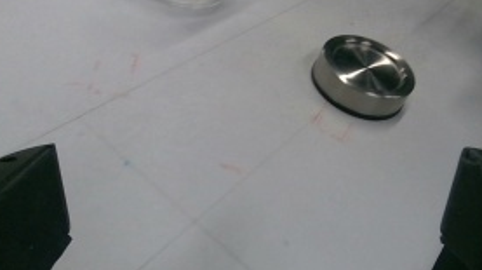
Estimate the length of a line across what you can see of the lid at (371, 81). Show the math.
Real size: about 6.6 cm
Edges: (321, 53), (404, 100)
Size in the image = sqrt((404 - 321)^2 + (100 - 53)^2) = 95 px
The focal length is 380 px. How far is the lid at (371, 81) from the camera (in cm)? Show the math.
Distance from the camera = focal length * real size / size in the image = 380 * 6.6 / 95 = 26.4 cm
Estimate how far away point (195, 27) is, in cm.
28.7
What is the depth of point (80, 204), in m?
0.179
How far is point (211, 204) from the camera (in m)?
0.195
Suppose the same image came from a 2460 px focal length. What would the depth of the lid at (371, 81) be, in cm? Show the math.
Distance from the camera = focal length * real size / size in the image = 2460 * 6.6 / 95 = 170.9 cm
